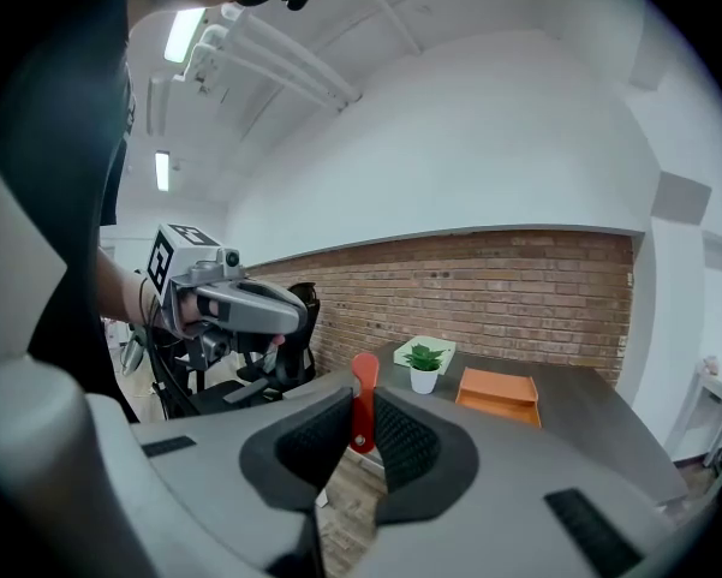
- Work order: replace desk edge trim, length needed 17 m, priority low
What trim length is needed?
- The trim length needed is 17 m.
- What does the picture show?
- It shows a wide-angle view from a gripper holding an item in a room with a desk, a brick wall and a second gripper device on the left.
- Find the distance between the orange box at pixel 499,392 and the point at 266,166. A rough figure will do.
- 3394 mm
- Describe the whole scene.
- A gripper in the foreground holds a red object near a dark desk with a potted plant, an orange tray-like box and a pale green item on it. Behind the desk is a brick wall with a white wall above. On the left, a person's arm is next to another gripper device with black-and-white square tags, and a black office chair stands nearby.
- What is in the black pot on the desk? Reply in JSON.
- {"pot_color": "white", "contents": "green plant", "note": "the pot is white, not black"}
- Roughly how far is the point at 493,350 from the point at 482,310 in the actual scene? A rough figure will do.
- 232 mm
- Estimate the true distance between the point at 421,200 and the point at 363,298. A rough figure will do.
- 799 mm
